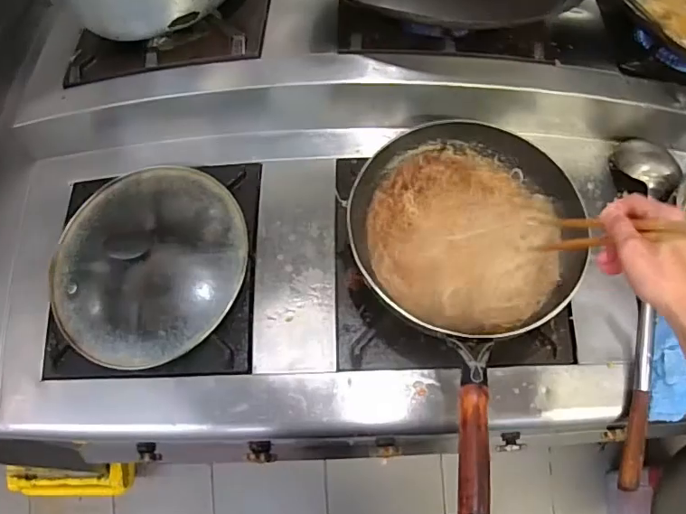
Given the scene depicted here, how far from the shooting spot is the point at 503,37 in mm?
731

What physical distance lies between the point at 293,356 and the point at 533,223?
34.0 centimetres

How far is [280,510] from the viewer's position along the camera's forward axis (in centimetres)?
128.2

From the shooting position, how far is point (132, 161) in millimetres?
826

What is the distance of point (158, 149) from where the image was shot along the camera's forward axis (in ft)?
2.713

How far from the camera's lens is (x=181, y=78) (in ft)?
2.530

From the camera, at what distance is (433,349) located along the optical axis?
64.7 cm

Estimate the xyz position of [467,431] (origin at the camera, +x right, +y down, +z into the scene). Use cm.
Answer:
(11.1, 15.7, 47.5)

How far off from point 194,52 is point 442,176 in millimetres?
418

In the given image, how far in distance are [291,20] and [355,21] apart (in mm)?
113

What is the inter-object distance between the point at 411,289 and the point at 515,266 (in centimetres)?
12.9

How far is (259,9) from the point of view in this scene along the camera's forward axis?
756mm

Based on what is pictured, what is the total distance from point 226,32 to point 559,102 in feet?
1.688

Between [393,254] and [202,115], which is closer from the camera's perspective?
[393,254]

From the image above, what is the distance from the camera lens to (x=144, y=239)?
2.303ft

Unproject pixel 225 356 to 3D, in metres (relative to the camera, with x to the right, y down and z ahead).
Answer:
(-0.143, 0.117, 0.658)

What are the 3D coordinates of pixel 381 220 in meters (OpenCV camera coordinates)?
(0.046, -0.045, 0.682)

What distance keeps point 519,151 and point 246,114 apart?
0.404 m

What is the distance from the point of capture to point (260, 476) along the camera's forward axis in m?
1.326
